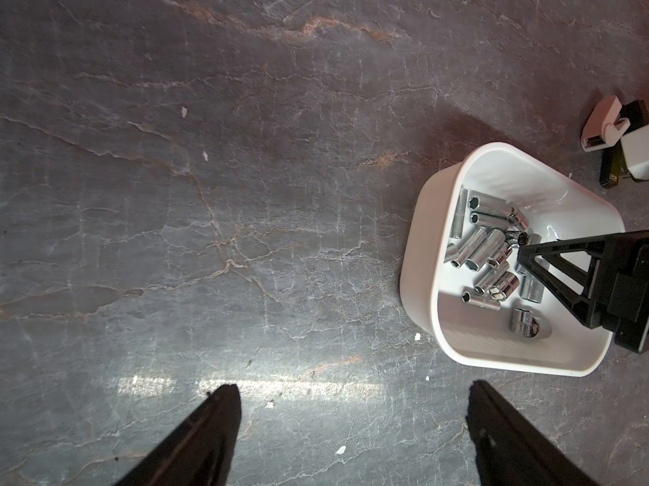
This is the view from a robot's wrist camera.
Prompt: How much approach distance remains between the fingertips and the small shiny metal socket at pixel x=476, y=299? Write numbers in words.
Response: sixteen centimetres

Prompt: tcp to the white storage box at pixel x=568, y=213 along the approach axis, how far
Write numbers in words.
Response: twenty-two centimetres

Prompt: How far laterally do the gripper fingers have to travel to be aligned with the white storage box at pixel x=568, y=213? Write numbers in words.
Response: right twenty-four centimetres

Prompt: Looking at the gripper, is the small shiny metal socket at pixel x=476, y=299 off to its left or its right?
Response: right

